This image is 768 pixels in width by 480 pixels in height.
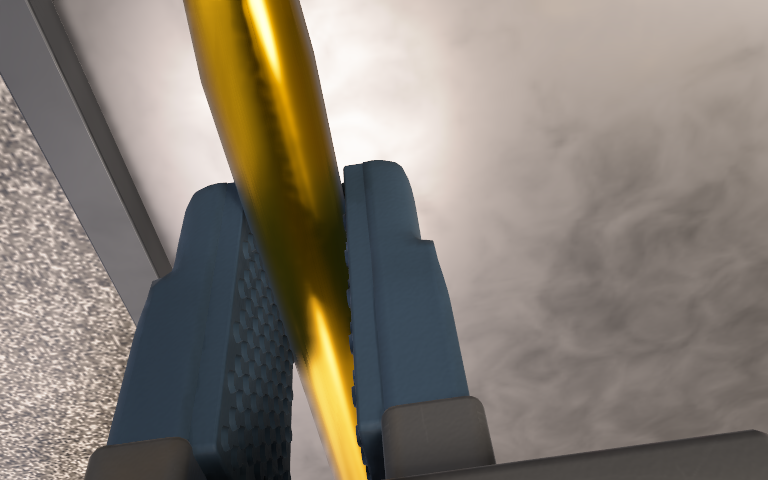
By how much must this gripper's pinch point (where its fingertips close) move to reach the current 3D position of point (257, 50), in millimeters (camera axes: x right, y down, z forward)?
(-3, -26, -44)

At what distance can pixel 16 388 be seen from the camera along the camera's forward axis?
1.842 meters

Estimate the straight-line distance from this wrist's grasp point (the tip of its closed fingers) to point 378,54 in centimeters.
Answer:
33.7

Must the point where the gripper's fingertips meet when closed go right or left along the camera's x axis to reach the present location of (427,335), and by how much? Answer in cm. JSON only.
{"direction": "right", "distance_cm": 1.8}

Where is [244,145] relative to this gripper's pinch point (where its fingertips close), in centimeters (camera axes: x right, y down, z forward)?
(-0.7, -1.5, -3.4)

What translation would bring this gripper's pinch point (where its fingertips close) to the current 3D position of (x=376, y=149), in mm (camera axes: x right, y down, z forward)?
(7, -66, 362)

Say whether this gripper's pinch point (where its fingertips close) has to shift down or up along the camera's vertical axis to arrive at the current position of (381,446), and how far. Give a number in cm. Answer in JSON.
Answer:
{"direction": "down", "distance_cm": 2.2}

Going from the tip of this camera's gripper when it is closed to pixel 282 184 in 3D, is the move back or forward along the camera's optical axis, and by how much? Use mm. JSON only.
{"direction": "back", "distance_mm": 30}

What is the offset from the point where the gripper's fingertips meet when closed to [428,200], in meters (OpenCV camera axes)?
(0.046, -0.032, 0.396)

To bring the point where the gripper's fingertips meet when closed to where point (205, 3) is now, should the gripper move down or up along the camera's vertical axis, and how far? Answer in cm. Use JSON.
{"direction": "up", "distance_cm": 3.0}

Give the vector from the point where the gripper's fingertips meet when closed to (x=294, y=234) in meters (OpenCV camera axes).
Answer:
(-0.001, -0.003, -0.024)

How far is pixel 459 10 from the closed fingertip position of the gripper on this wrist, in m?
0.338

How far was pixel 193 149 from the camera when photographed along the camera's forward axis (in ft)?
1.574

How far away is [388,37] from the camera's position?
439 mm

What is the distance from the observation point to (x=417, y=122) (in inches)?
18.95

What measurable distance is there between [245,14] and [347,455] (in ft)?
0.320

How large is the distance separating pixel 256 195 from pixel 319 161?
0.41 inches

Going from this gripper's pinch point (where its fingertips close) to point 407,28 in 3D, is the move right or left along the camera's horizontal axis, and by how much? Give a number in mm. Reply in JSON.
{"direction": "right", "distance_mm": 27}

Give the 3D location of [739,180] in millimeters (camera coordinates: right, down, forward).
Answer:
(274, -46, 541)
